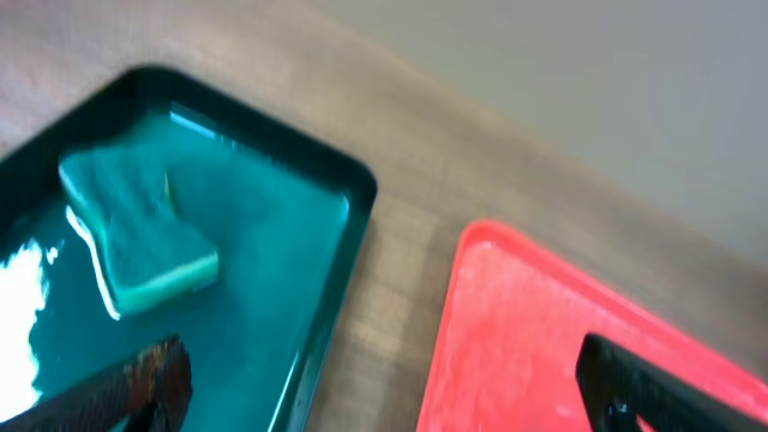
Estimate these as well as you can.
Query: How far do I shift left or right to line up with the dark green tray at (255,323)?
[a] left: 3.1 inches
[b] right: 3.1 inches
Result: [a] left: 3.1 inches
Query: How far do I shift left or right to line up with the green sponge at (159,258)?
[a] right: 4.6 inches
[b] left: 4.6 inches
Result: [b] left: 4.6 inches
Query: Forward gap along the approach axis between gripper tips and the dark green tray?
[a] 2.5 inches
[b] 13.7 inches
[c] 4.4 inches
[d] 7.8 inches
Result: [c] 4.4 inches
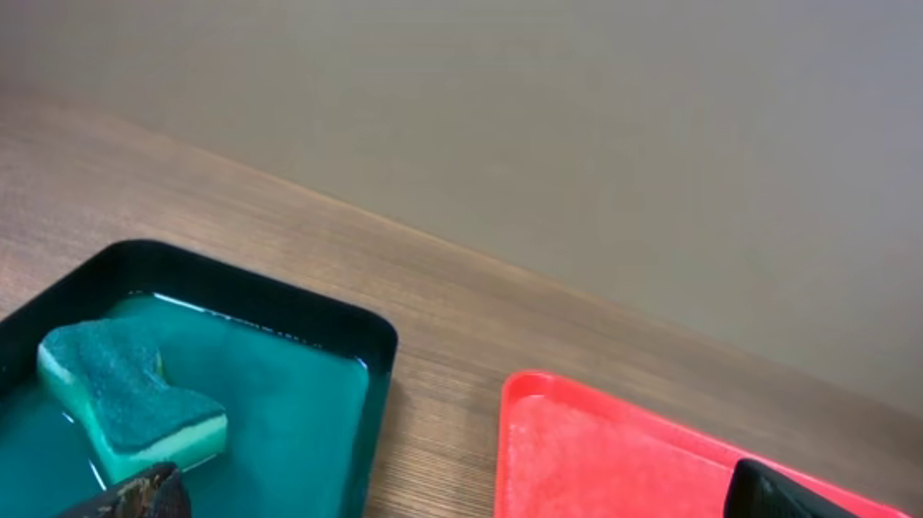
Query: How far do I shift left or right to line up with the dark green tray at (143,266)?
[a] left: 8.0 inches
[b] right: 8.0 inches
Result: [a] left: 8.0 inches
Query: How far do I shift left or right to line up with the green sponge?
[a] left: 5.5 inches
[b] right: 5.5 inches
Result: [a] left: 5.5 inches
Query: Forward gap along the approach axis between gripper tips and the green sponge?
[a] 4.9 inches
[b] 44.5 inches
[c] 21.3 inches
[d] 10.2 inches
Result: [a] 4.9 inches
